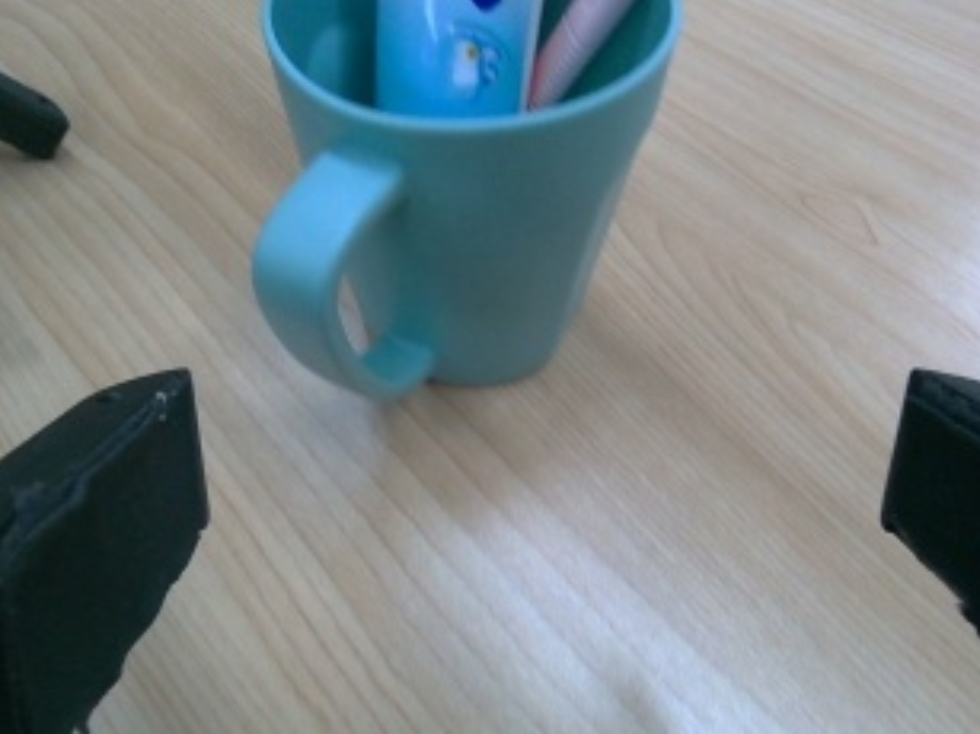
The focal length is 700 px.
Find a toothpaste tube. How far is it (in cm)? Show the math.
Position in the image: (454, 43)
Edge pixels: (378, 43), (534, 43)
Size in pixels = 534 - 378 = 156 px
Physical size ≈ 3.5 cm
Distance from the camera = focal length · physical size / size in pixels = 700 · 3.5 / 156 = 15.7 cm
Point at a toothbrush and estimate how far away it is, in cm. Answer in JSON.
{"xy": [582, 27], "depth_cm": 15.8}
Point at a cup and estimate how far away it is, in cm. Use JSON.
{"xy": [445, 215], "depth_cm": 13.6}
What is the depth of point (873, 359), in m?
0.212
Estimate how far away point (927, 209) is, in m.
0.248
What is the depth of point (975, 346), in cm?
21.5
